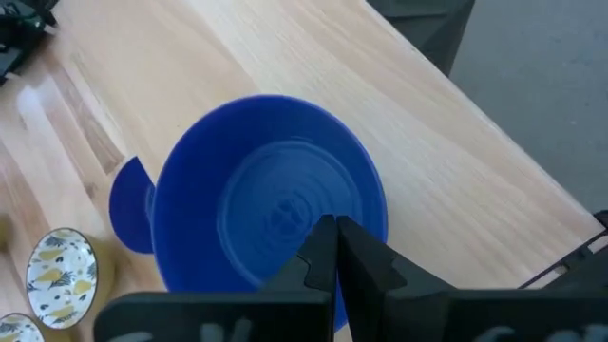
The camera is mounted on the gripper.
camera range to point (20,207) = 492mm
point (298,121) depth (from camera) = 145mm
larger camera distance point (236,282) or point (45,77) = point (45,77)
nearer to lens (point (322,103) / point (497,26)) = point (322,103)
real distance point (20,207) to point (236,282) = 544mm
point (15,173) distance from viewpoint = 506mm
